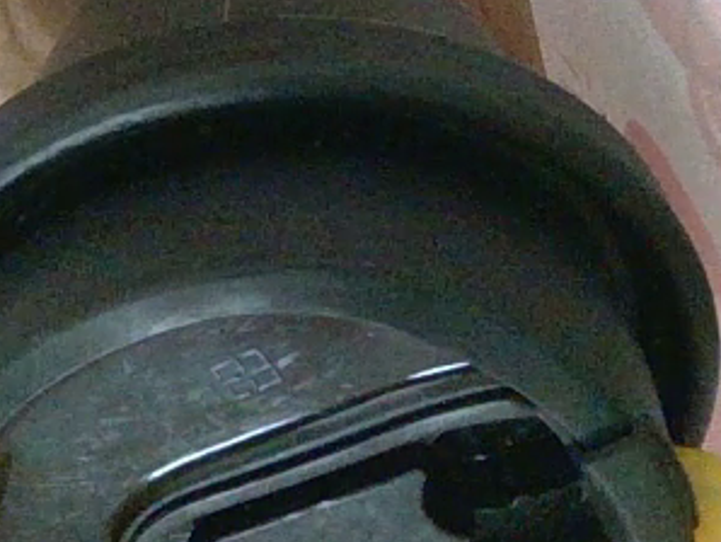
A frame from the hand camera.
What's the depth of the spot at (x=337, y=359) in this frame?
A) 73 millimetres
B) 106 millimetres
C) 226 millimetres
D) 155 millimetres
A)

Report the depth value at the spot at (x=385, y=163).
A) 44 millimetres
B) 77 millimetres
B)

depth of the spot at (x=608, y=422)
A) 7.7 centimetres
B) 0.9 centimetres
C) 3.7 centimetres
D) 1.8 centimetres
A)

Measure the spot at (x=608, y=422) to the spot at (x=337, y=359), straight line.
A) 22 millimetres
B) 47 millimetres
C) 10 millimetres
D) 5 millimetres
A)

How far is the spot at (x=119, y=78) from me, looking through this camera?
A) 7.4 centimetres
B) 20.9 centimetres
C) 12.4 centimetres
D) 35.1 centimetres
A)

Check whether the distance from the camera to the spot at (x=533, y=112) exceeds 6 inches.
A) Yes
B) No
B)

